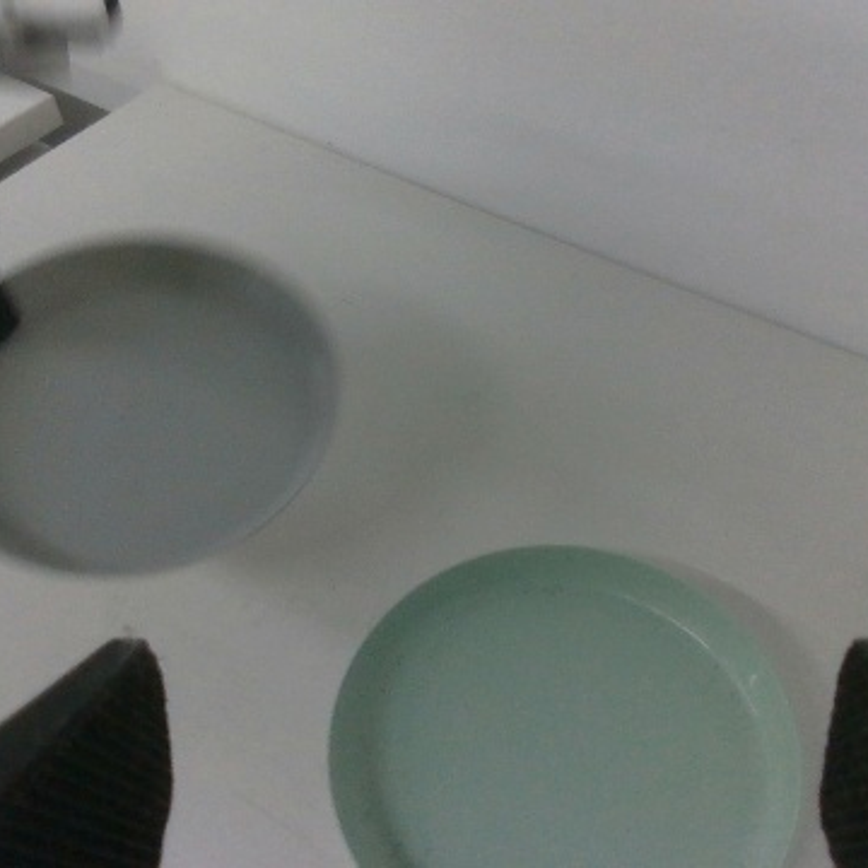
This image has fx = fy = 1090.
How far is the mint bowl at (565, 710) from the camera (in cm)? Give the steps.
Actual size ≈ 19.9 cm
Edge pixels: (336, 706), (806, 706)
Size in the image = 806 − 336 = 470 px
Distance = focal length × actual size ÷ size in the image = 1090 × 19.9 ÷ 470 = 46.2 cm
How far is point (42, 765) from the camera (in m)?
0.088
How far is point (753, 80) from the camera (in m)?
0.528
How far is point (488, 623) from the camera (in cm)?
49.7
